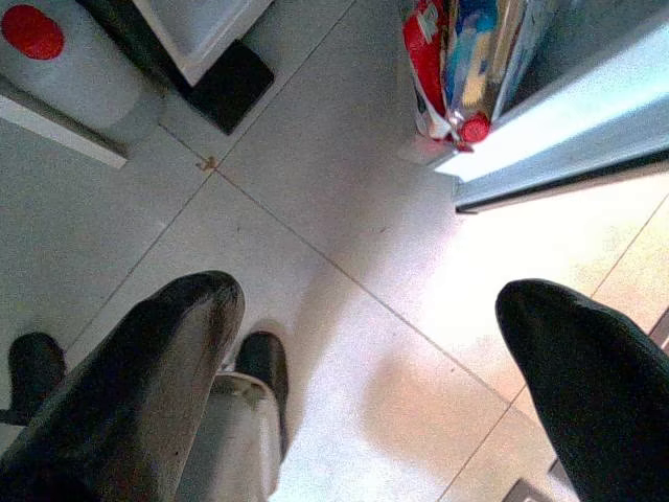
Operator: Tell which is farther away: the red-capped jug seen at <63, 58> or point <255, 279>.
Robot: Point <255, 279>.
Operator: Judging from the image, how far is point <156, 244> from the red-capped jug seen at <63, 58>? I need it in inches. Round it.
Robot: 11 inches.
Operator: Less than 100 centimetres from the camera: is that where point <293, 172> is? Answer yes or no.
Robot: Yes.
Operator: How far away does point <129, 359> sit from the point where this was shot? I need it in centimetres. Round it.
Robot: 6 centimetres.
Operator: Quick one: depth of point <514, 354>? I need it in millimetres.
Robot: 98 millimetres.
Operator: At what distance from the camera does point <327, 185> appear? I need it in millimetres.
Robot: 619 millimetres.
